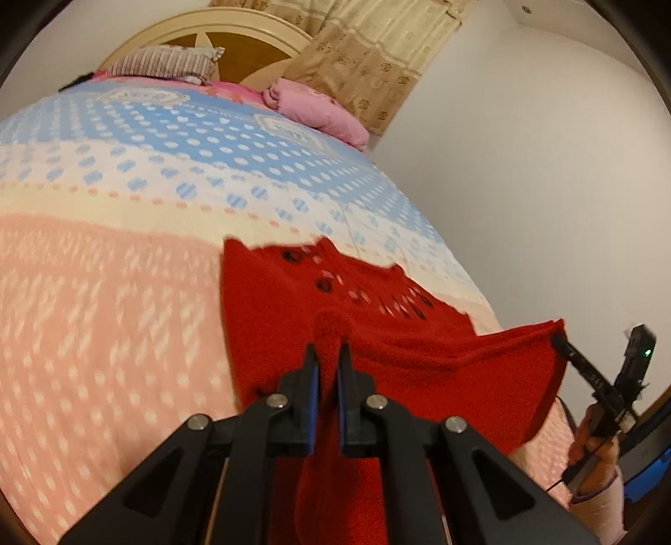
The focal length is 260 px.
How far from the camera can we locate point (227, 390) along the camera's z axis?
6.32 inches

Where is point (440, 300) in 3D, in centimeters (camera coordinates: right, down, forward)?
(21.2, 2.9, 44.5)

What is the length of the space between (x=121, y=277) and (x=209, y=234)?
4.53 inches

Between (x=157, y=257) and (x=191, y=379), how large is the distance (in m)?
0.13

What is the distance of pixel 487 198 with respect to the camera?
1365mm

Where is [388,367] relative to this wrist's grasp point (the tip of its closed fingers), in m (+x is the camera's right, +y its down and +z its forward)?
(0.040, 0.019, 0.027)

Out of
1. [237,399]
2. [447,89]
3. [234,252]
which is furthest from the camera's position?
[447,89]

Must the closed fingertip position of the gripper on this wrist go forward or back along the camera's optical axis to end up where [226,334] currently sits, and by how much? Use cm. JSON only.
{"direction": "forward", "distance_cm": 6.1}

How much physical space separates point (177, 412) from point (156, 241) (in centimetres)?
17.2

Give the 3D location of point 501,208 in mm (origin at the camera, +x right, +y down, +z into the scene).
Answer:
(1089, -476, 1275)

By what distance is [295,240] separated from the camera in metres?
0.34

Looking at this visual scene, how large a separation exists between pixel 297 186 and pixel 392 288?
26.9 cm

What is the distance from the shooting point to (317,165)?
648 mm

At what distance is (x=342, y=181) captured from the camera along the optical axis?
2.121ft

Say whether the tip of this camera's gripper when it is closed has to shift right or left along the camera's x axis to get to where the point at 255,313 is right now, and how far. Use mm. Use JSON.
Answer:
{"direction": "left", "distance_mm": 58}

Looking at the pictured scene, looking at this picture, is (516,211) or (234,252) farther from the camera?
(516,211)

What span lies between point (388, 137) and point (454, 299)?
5.638 ft

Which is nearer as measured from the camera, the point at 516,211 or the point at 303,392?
the point at 303,392

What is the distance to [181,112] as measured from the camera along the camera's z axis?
19.64 inches

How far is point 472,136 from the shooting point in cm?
145.6

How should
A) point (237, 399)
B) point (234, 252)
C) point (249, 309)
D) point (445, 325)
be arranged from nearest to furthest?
point (237, 399) → point (249, 309) → point (234, 252) → point (445, 325)

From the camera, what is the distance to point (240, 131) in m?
0.56

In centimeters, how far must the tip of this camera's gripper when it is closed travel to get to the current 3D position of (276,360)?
6.1

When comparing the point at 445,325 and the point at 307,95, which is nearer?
the point at 445,325

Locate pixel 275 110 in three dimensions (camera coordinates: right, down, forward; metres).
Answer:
(-0.243, -0.818, 0.973)

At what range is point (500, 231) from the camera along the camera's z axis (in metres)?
1.28

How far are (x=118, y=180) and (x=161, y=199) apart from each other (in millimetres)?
81
